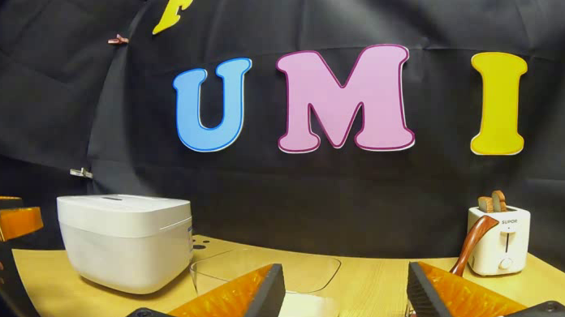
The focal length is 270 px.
How much further away from here is the spot at (524, 102) than the white toaster at (500, 239)? Approximately 6.3 cm.
How much further away from here is the spot at (225, 104) than the spot at (444, 147)? Approximately 21.5 cm.
How much further away from here is the spot at (236, 219) than the spot at (528, 127)? Approximately 39.7 cm.
How much further away from here is the spot at (260, 83) than the spot at (144, 276)? Approximately 38.2 cm.
For the log: distance between the spot at (236, 219) and the white toaster at (500, 239)? Approximately 75.3 cm.
